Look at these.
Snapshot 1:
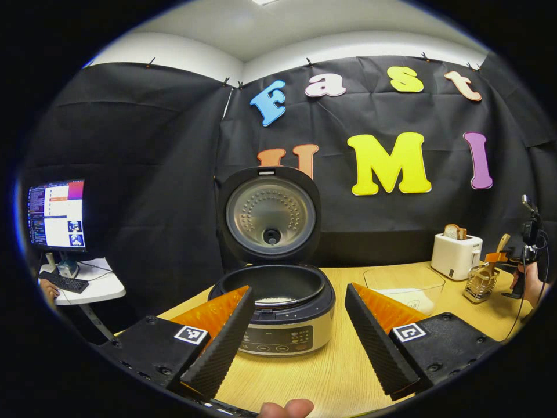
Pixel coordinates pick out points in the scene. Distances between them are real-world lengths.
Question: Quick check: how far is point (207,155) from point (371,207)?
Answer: 0.921 m

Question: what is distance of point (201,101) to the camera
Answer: 0.891 m

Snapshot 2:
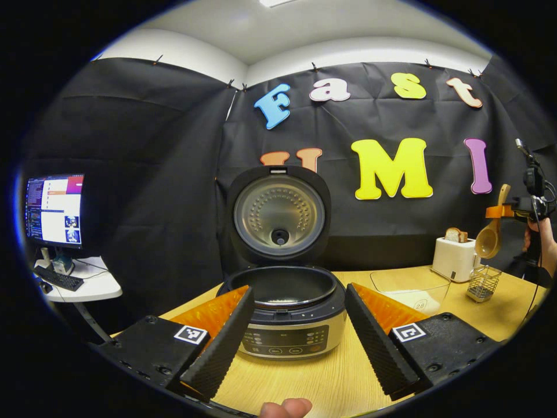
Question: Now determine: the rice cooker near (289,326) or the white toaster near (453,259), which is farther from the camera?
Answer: the white toaster

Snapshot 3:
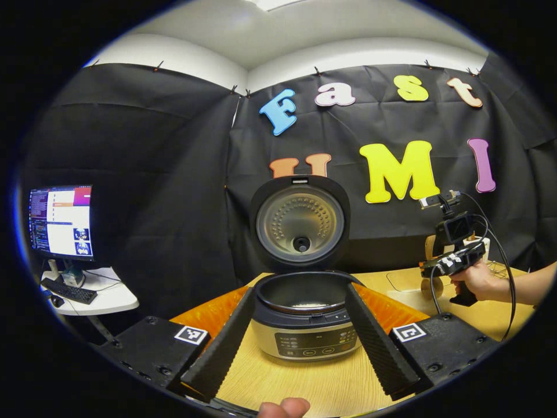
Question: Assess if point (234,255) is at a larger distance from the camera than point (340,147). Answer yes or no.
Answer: yes

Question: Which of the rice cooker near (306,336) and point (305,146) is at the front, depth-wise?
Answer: the rice cooker near (306,336)

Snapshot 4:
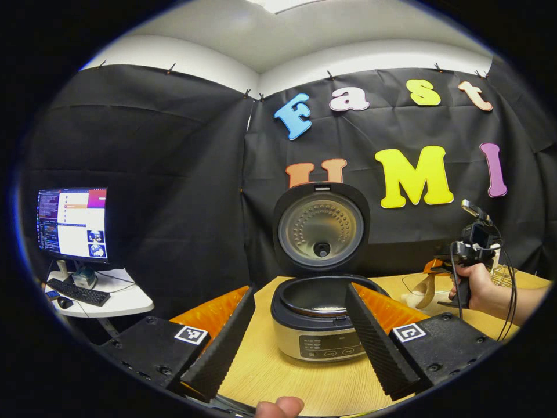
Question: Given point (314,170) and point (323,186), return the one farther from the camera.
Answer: point (314,170)

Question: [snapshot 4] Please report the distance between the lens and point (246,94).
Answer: 1.090 m

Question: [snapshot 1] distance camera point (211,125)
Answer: 0.984 m

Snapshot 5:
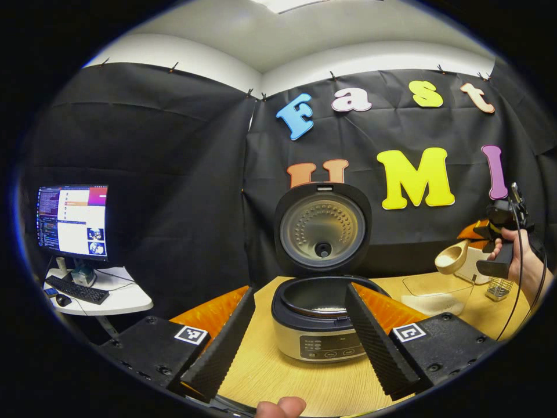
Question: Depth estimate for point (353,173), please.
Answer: 0.752 m

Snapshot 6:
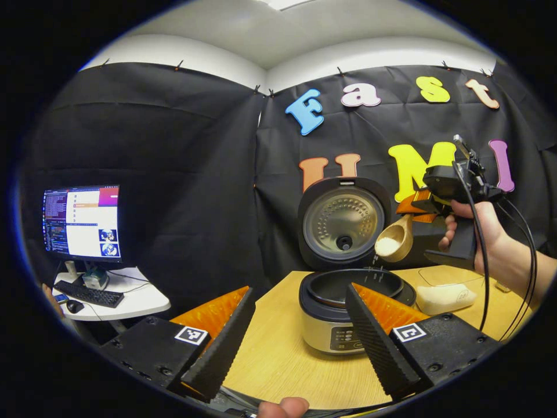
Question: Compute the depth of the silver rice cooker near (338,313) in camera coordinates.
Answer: 0.227 m

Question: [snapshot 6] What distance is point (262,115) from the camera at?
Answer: 1.118 m

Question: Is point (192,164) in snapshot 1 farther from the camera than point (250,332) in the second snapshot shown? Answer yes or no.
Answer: yes

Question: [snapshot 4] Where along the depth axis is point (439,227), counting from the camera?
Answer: 0.519 m

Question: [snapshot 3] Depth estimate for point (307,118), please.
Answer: 0.858 m

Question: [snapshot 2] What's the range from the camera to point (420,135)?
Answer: 0.532 m

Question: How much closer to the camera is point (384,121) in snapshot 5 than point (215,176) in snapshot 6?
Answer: 0.249 m

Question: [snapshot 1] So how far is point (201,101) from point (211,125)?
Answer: 0.213 m

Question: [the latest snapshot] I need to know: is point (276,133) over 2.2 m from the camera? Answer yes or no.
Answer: no

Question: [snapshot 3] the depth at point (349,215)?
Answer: 0.367 m

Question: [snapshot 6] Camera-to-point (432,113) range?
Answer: 0.512 m

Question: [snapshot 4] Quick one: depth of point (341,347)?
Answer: 0.186 m

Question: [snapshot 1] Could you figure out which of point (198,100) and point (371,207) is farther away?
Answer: point (198,100)

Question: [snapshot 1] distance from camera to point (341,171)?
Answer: 0.700 m

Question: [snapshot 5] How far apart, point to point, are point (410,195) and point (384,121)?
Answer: 0.423 m

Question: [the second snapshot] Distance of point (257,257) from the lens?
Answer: 0.401 m

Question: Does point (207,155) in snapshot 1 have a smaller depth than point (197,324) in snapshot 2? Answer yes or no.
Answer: no

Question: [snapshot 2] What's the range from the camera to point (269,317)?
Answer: 0.197 m

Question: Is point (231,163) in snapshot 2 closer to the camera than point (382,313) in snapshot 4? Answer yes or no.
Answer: no

